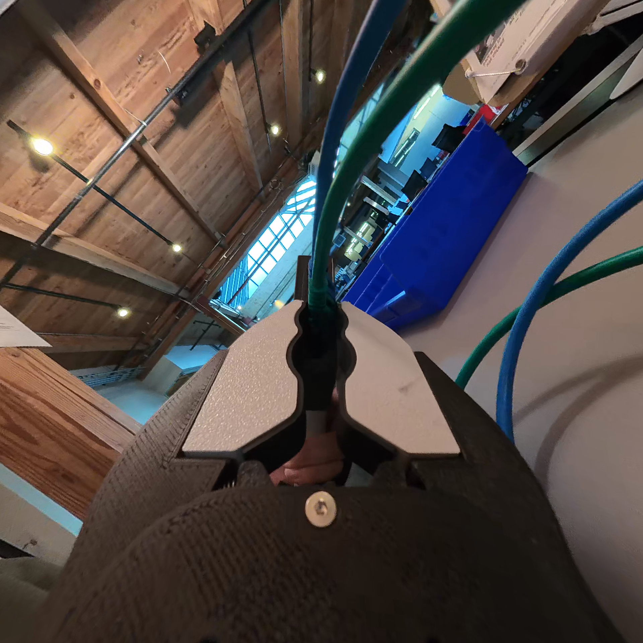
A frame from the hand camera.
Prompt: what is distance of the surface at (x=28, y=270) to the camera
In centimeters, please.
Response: 271.1 cm

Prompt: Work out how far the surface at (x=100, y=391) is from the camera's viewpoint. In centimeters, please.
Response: 411.7 cm

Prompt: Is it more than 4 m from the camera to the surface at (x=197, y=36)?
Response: no

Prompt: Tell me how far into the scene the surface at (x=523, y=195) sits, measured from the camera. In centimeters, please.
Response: 34.9 cm

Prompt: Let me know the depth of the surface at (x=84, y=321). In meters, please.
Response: 3.782 m

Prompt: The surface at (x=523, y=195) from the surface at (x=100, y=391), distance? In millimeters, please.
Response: 5374 mm

